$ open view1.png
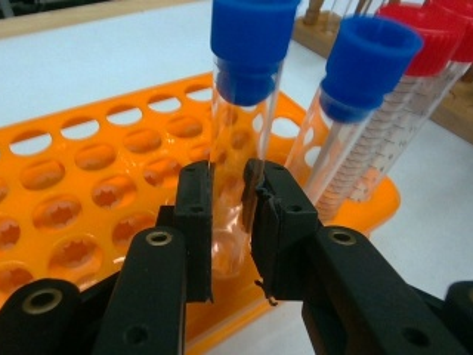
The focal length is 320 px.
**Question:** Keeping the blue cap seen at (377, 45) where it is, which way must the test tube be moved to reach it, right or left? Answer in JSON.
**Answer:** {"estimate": "right"}

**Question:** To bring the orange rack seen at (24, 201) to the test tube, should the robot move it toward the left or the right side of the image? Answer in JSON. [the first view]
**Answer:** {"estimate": "right"}

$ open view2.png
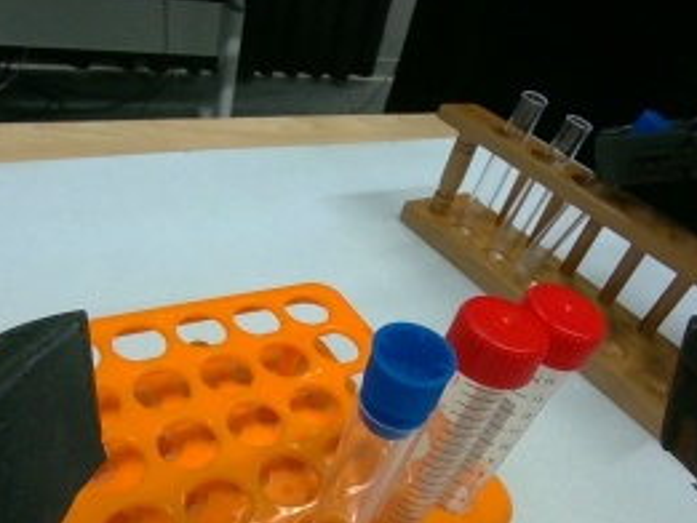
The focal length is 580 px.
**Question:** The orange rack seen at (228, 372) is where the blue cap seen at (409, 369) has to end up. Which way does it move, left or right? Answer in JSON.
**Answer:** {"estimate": "left"}

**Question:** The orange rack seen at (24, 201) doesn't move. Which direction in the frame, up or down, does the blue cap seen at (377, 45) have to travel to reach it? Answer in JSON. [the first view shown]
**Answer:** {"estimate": "down"}

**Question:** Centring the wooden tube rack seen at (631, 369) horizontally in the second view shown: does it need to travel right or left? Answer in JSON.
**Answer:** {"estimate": "left"}

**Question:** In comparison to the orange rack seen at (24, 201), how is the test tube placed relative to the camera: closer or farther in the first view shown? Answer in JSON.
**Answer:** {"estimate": "closer"}

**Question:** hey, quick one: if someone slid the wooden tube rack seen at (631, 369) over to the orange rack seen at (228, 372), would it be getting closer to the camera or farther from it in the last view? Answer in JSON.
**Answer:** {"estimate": "closer"}

